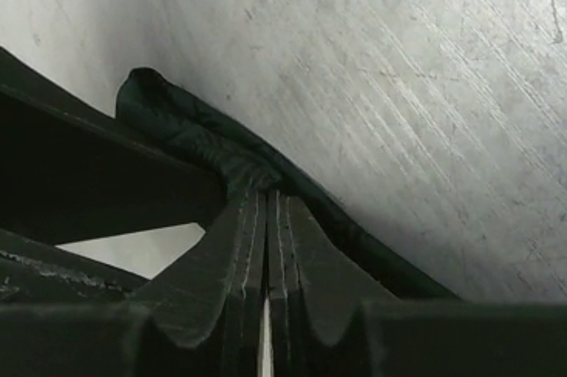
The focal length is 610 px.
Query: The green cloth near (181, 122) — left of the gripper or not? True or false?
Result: true
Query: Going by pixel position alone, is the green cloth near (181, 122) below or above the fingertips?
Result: above
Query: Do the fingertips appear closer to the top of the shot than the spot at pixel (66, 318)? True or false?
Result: true
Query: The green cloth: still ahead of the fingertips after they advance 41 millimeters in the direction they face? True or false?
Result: false
